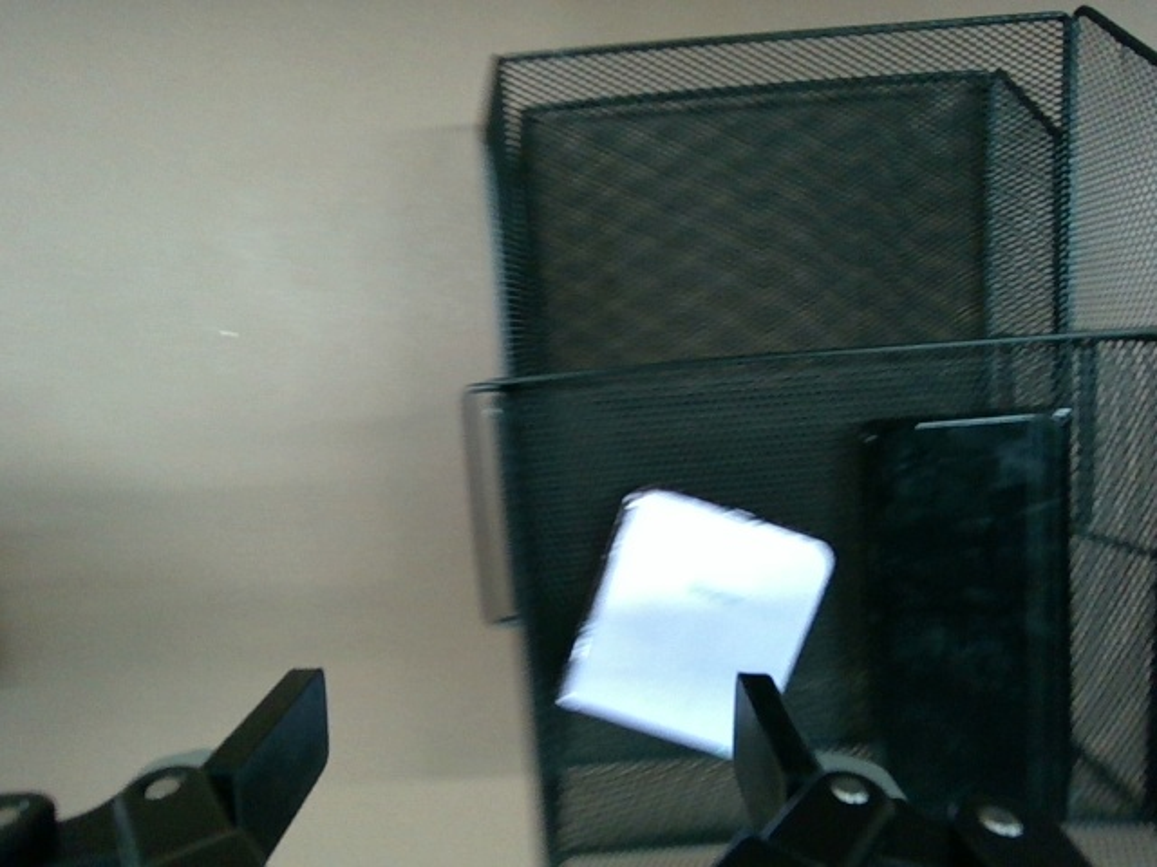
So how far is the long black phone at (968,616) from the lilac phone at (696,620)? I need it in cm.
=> Around 9.8 centimeters.
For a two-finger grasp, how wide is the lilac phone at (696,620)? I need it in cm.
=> 7.5 centimeters
